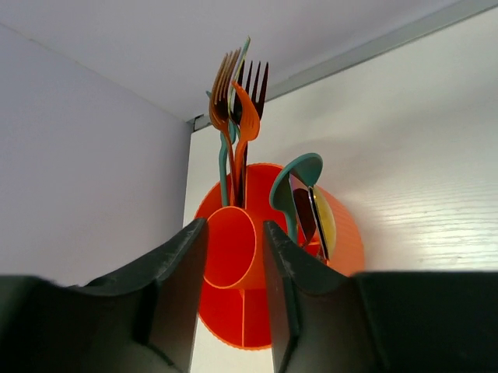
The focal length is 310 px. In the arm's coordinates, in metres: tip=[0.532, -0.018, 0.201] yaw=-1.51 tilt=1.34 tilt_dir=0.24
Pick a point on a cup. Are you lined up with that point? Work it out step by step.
Cup: at (341, 233)
Where the gripper would land, going straight down: (358, 269)
Gap right in the image ≈ 0.013 m (measured parallel to the ground, though from here the point appears left of the landing spot)
Gap up in the image ≈ 0.017 m
Image right, in the arm's axes = (cos(yaw), sin(yaw)) = (cos(-1.51), sin(-1.51)) = (0.061, -0.998)
Image up, in the arm's axes = (-sin(yaw), cos(yaw)) = (0.998, 0.061)
Move = gap right × image right + gap up × image up = 0.013 × (0.061, -0.998) + 0.017 × (0.998, 0.061) = (0.018, -0.012) m
Target = tip + move = (0.532, -0.018) + (0.018, -0.012) = (0.550, -0.030) m
Length of the move = √(0.018² + (-0.012)²) = 0.022 m
Lined up (within 0.02 m)? 0.022 ≥ 0.02, so no
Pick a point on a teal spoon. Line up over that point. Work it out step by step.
Teal spoon: at (299, 176)
Where the gripper would land, going straight down: (358, 269)
Gap right in the image ≈ 0.015 m (measured parallel to the ground, though from here the point appears left of the landing spot)
Gap up in the image ≈ 0.039 m
Image right, in the arm's axes = (cos(yaw), sin(yaw)) = (cos(-1.51), sin(-1.51)) = (0.061, -0.998)
Image up, in the arm's axes = (-sin(yaw), cos(yaw)) = (0.998, 0.061)
Move = gap right × image right + gap up × image up = 0.015 × (0.061, -0.998) + 0.039 × (0.998, 0.061) = (0.040, -0.013) m
Target = tip + move = (0.532, -0.018) + (0.040, -0.013) = (0.572, -0.031) m
Length of the move = √(0.040² + (-0.013)²) = 0.042 m
Lined up before the move (within 0.02 m)? 0.042 ≥ 0.02, so no
